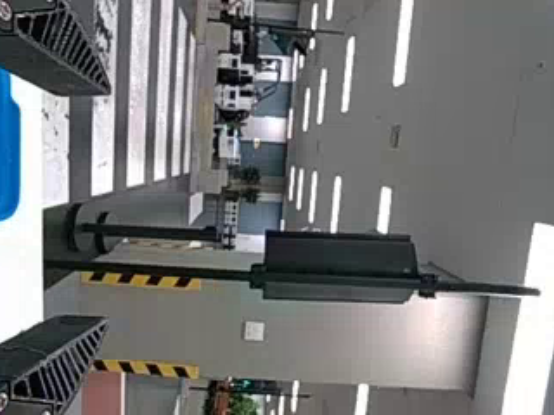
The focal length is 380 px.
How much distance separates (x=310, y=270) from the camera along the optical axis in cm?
172.1

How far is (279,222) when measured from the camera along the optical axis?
42.273 ft

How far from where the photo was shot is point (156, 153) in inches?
161.86

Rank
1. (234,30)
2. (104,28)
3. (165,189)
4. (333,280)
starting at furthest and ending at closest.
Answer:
(234,30)
(165,189)
(104,28)
(333,280)

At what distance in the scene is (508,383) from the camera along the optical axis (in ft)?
7.583

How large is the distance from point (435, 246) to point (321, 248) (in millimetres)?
1925

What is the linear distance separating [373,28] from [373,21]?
4.54 inches

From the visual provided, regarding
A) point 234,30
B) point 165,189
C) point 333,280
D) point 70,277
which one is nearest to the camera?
point 333,280

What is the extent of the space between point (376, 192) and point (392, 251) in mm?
3154

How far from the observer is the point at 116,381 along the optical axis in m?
2.544

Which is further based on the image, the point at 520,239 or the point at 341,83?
the point at 341,83

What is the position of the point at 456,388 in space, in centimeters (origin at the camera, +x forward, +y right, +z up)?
(265.3, 122.0, -124.1)

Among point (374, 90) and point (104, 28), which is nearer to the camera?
point (104, 28)

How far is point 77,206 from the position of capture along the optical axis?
2.252 m

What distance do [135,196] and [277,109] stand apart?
9.510 meters

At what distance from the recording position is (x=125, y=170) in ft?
10.275

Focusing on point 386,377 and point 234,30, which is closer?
point 386,377

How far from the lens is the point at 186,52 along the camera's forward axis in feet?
17.915

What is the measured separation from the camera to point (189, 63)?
573.5cm

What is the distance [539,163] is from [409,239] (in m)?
1.011

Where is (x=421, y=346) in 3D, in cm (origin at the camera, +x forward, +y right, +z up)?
(259.8, 96.7, -94.0)

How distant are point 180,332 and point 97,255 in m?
0.855

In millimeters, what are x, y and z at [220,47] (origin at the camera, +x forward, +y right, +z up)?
(6512, -1000, 2828)
